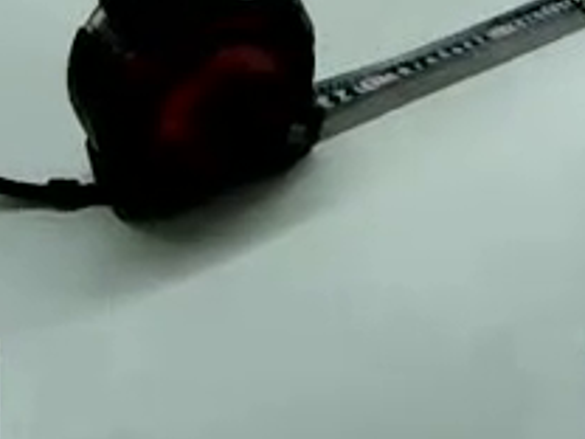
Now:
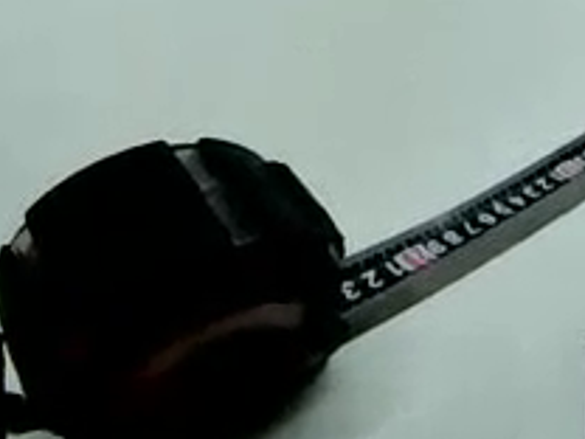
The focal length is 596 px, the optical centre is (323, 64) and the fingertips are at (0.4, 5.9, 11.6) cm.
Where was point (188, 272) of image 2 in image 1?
[207, 16]
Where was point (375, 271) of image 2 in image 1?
[345, 90]
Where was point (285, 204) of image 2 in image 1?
out of view
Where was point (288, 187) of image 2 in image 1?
out of view
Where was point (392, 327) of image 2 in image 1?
[359, 133]
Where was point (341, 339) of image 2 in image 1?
[319, 131]
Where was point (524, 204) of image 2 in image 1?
[464, 53]
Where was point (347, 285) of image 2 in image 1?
[322, 98]
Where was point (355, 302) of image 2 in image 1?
[329, 111]
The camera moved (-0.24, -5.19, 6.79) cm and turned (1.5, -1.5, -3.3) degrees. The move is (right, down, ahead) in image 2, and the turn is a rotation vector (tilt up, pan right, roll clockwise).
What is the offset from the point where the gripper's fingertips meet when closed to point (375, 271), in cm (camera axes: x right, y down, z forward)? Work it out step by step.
Same point in image 1: (345, 90)
Lens distortion: small
With the camera's turn undone = (345, 90) rotated by (-1.5, 1.5, 3.3) degrees = (359, 107)
Disparity in y = 107 - 271 = -164 px
Pixels from centre = 107 - 64 = 43 px
Depth = (focal length * move down - pixels from centre * move ahead) / disparity = (596 * (-5.19) - 43 * 6.79) / (-164) = (-3093.24 - 291.97) / (-164) = -3385.21 / (-164) = 20.6 cm
Right of the camera ~ 1.9 cm
Down from the camera ~ 7.5 cm
From the fingertips = (right, down, depth) - fingertips = (1.9, 7.5, 20.6) - (0.4, 5.9, 11.6) = (1.5, 1.6, 9.0) cm
If I closed now, would that point be between the fingertips? no
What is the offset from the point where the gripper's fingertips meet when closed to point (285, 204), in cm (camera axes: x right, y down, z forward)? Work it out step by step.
Same point in image 1: out of view, so can't triangulate
Depth ~ 12.4 cm
Right of the camera = (x - centre x) * depth / focal length = (285 - 323) * 12.4 / 596 = -0.8 cm
Down from the camera = (y - centre y) * depth / focal length = (204 - 64) * 12.4 / 596 = 2.9 cm
From the fingertips = (right, down, depth) - fingertips = (-0.8, 2.9, 12.4) - (0.4, 5.9, 11.6) = (-1.2, -3.0, 0.8) cm
If I closed now, would that point be between the fingertips? no
